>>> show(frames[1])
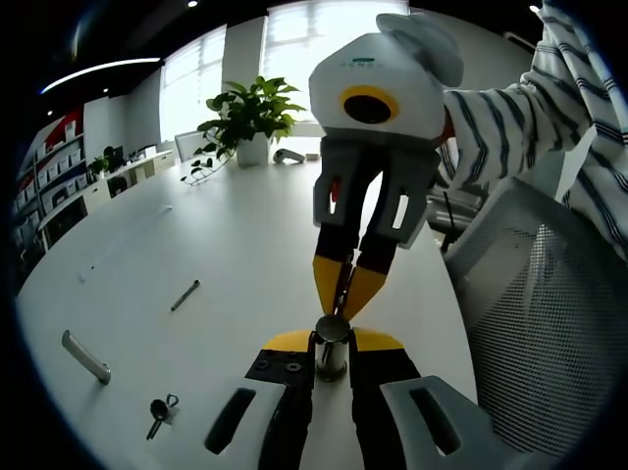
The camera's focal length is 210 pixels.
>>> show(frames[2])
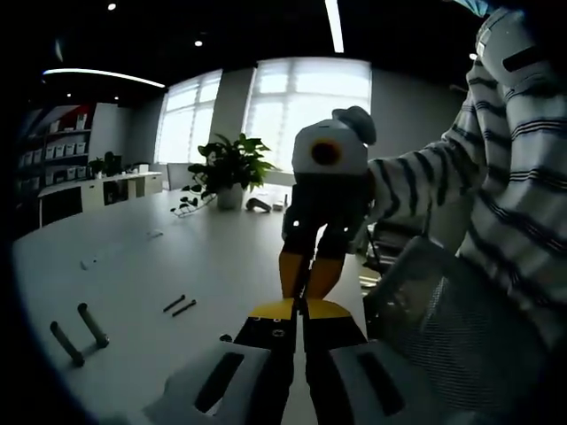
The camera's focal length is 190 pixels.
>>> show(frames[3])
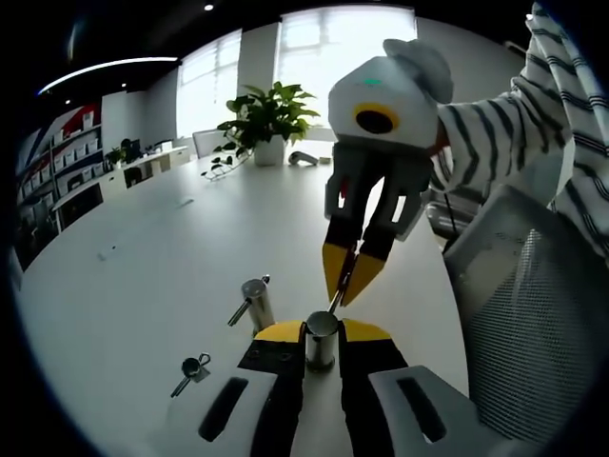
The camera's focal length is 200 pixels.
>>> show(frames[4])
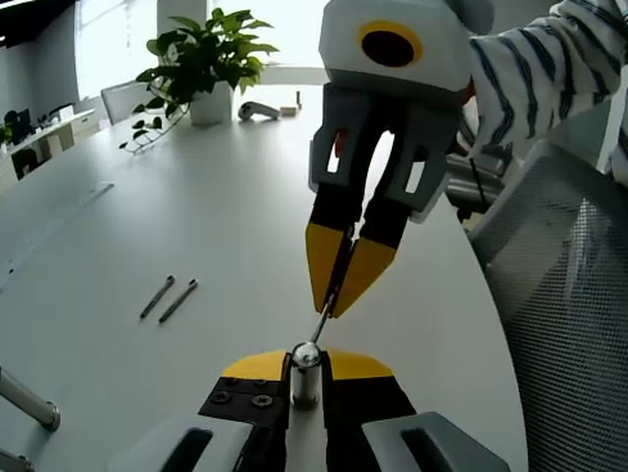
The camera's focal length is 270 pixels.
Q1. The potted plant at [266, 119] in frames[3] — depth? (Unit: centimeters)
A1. I'd estimate 66.5 centimeters.

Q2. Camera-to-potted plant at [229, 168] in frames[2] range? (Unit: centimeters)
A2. I'd say 77.5 centimeters.

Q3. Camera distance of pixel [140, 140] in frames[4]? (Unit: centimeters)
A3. The depth is 61.3 centimeters.

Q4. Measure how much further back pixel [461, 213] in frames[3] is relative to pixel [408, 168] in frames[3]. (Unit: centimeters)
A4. Roughly 98.4 centimeters.

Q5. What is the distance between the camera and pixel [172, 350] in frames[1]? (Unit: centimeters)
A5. 13.3 centimeters.

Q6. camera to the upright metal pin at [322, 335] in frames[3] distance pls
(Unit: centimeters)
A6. Around 11.0 centimeters.

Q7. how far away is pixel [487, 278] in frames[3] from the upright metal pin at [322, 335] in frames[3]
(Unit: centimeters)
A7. They're about 25.5 centimeters apart.

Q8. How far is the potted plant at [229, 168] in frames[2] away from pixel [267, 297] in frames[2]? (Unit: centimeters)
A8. About 63.8 centimeters apart.

